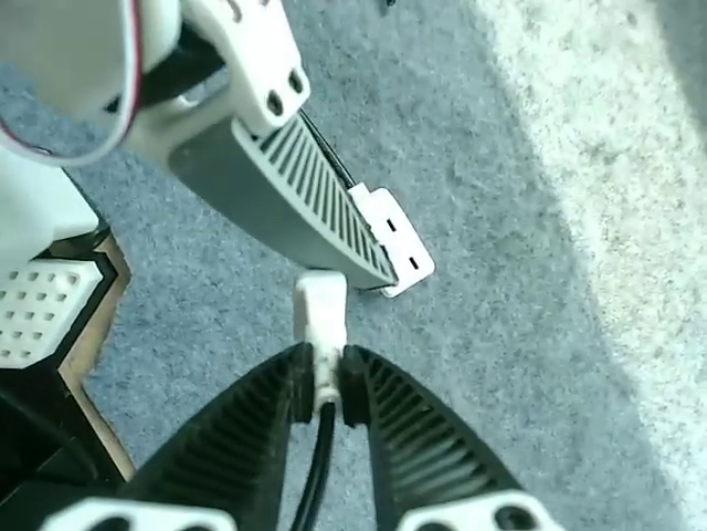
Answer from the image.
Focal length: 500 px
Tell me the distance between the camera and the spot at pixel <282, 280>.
Its depth is about 10.0 in.
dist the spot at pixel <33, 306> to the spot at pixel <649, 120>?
Best guess: 12.6 in.
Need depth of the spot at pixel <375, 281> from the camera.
It's 5.8 in away.
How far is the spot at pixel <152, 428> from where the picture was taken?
10.1 in, roughly.
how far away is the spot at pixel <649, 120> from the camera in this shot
The spot at pixel <649, 120> sits about 10.4 in away.
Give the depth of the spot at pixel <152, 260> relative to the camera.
Looks like 9.7 in.
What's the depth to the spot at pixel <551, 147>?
Depth: 10.3 in.
